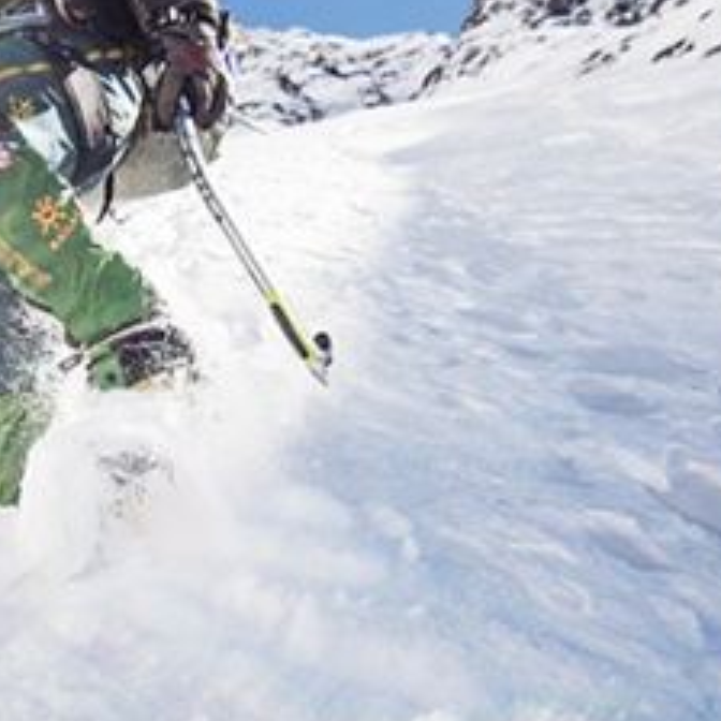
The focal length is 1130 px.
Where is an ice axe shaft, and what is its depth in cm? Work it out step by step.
Location: (249, 259)
Edge pixels: (175, 117), (326, 381)
Size in pixels = √((326 − 175)² + (381 − 117)²) = 304 px
Physical size ≈ 51.2 cm
Distance from the camera = focal length × physical size ÷ size in pixels = 1130 × 51.2 ÷ 304 = 190.3 cm
